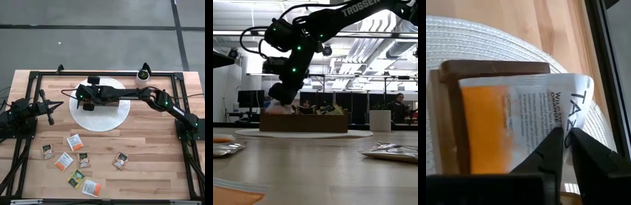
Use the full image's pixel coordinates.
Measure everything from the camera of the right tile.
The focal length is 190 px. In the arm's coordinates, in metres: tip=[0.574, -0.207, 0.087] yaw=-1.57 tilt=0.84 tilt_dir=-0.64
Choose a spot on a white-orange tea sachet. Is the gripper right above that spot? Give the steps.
White-orange tea sachet: at (508, 119)
Spot straight below the gripper: (515, 143)
Gap right in the image ≈ -0.033 m
Gap up in the image ≈ 0.008 m
Image right, in the arm's axes = (cos(yaw), sin(yaw)) = (cos(-1.57), sin(-1.57)) = (0.001, -1.000)
Image up, in the arm's axes = (-sin(yaw), cos(yaw)) = (1.000, 0.001)
Move = gap right * image right + gap up * image up = -0.033 * (0.001, -1.000) + 0.008 * (1.000, 0.001) = (0.008, 0.033) m
Goal = tip + move = (0.574, -0.207) + (0.008, 0.033) = (0.582, -0.174) m
Length of the move = sqrt(0.008^2 + 0.033^2) = 0.034 m
Lined up (within 0.02 m)? 0.034 >= 0.02, so no
